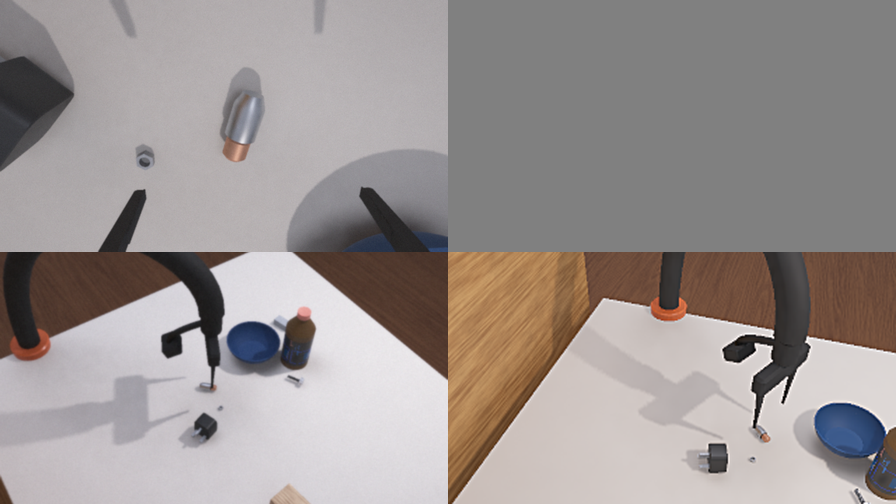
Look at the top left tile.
**Question:** Looking at the image, is the nut situated on the gripper's left or right?
**Answer:** left

**Question:** Please give the three-axis offset from the jaws to the plug located at (243, 125).
**Answer:** left 1 mm; up 9 mm; forward 45 mm

**Question:** How far is it, along the gripper's heading, from the fingertips to the nut?
**Answer:** 59 mm

